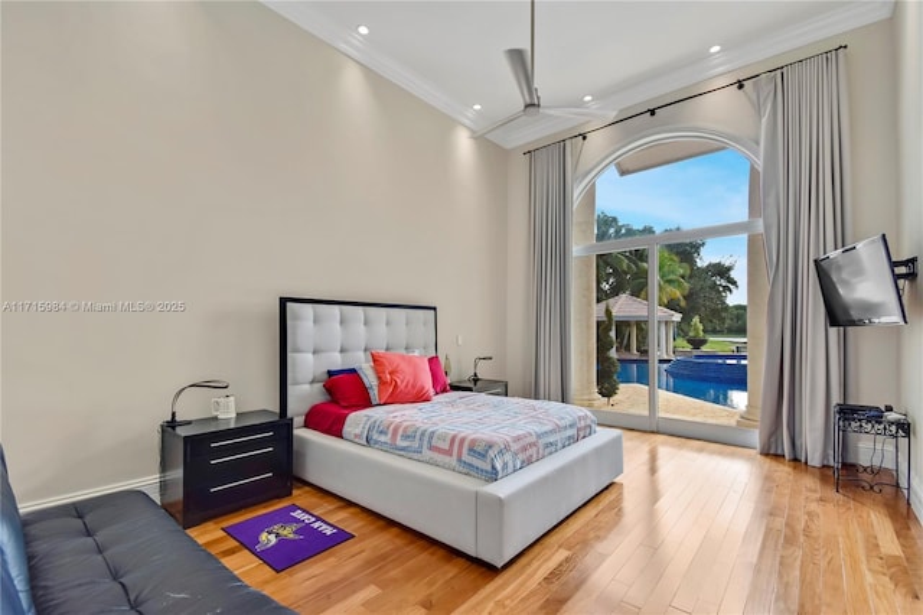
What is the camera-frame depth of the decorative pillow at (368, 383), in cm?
353.0
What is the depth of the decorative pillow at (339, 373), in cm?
366.9
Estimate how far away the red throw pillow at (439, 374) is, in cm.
417.2
